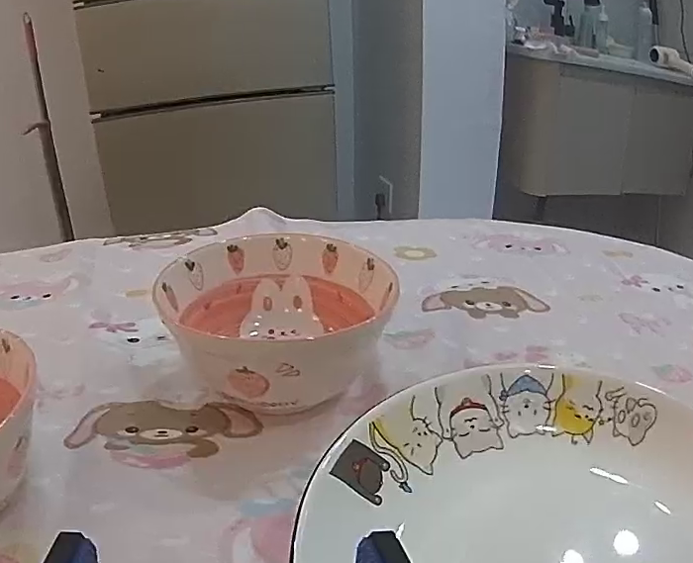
Question: Determine the additional camera distance of the spot at pixel [468, 14] over the tall fridge at [199, 18]. In m, please.
Answer: Measured from the camera, the spot at pixel [468, 14] sits behind the tall fridge at [199, 18] by 0.26 m.

Question: Can you tell how far the spot at pixel [136, 457] is from the camera, in m?
Answer: The spot at pixel [136, 457] lies at roughly 0.26 m from the camera.

Question: Let me know the depth of the spot at pixel [64, 16]. In m, please.
Answer: Relative to the camera, the spot at pixel [64, 16] sits at a depth of 1.25 m.

Question: I want to know how far the spot at pixel [599, 163] is from the camera. In m, please.
Answer: The spot at pixel [599, 163] appears at a camera distance of 1.71 m.

Question: Please verify whether the lens is less than 0.9 m from the spot at pixel [141, 88].
Answer: no

Question: What distance separates the spot at pixel [449, 304] from the camera, in m?
Answer: The distance from the camera to the spot at pixel [449, 304] is 0.40 m.

